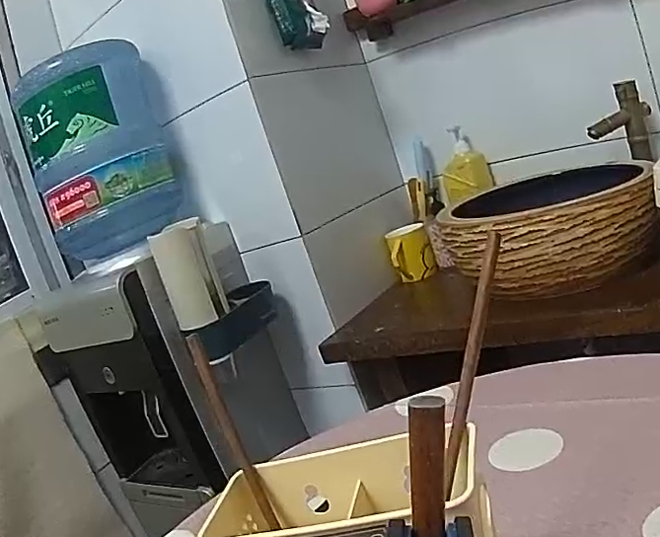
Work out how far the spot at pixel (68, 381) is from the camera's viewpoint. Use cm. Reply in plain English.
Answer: Seen from the camera, the spot at pixel (68, 381) lies at a depth of 117.1 centimeters.
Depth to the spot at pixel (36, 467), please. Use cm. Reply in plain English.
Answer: The distance between the lens and the spot at pixel (36, 467) is 107.1 centimeters.
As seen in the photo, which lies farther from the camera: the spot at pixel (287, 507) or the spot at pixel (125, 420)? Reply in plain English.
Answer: Of the spot at pixel (287, 507) and the spot at pixel (125, 420), the one with the larger depth is the spot at pixel (125, 420).
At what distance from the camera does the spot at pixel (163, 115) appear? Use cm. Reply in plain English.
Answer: From the look of it, the spot at pixel (163, 115) is 116.1 centimeters from the camera.
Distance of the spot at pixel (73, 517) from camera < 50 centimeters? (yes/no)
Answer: no
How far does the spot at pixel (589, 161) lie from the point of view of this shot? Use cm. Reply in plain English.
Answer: From where the picture was taken, the spot at pixel (589, 161) is about 114.0 centimeters away.
